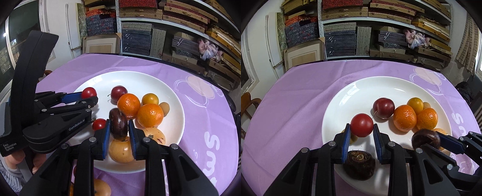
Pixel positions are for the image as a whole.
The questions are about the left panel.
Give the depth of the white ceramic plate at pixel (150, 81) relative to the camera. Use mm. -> 244mm
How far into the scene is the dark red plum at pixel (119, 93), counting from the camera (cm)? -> 19.6cm
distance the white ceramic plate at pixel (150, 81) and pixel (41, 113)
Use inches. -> 9.9in
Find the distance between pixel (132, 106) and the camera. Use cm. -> 16.6cm
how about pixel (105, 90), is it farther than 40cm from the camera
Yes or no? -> no
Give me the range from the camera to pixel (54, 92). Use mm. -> 148mm
